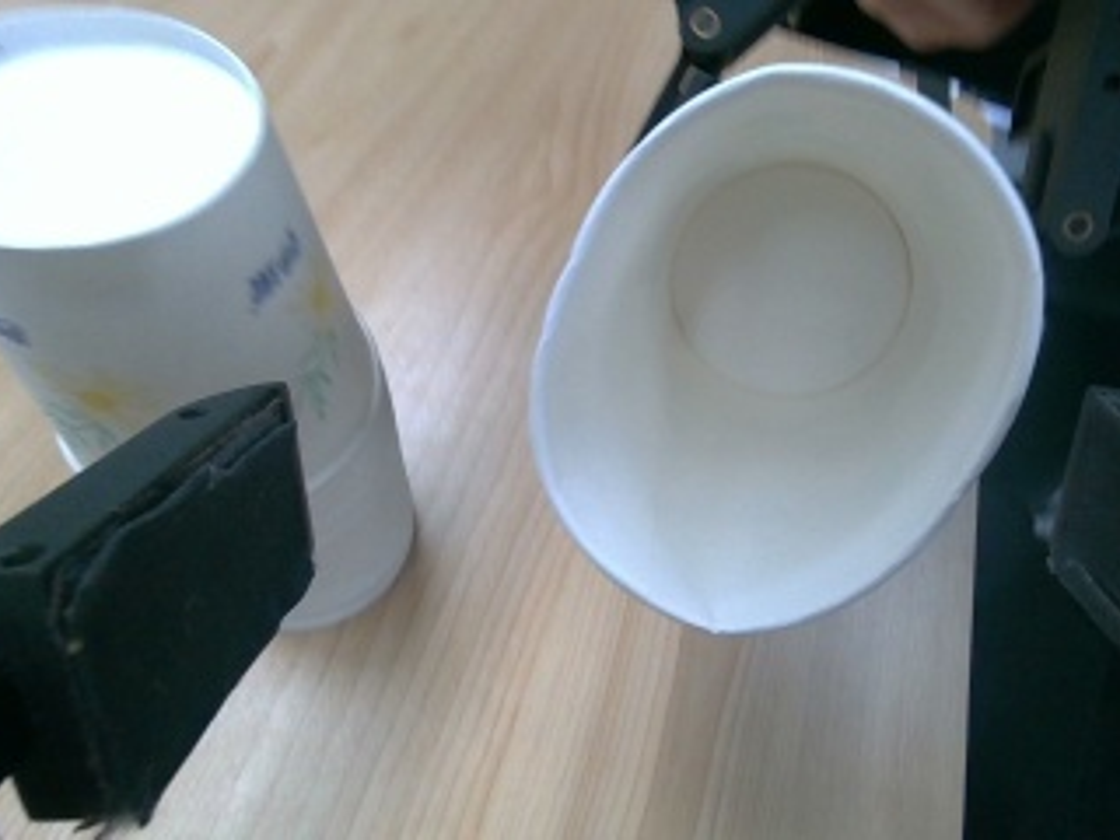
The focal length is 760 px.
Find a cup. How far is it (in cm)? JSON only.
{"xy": [99, 204], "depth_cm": 11.1}
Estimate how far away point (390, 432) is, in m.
0.206
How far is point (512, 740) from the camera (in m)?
0.247
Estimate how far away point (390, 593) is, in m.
0.262
